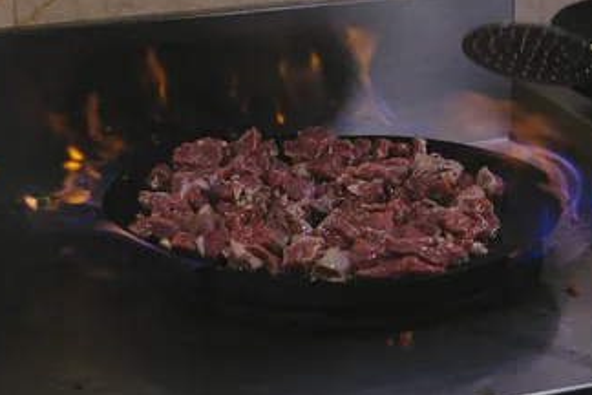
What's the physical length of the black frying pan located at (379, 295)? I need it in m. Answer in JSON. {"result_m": 0.34}
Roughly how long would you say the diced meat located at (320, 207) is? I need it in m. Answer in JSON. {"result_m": 0.30}
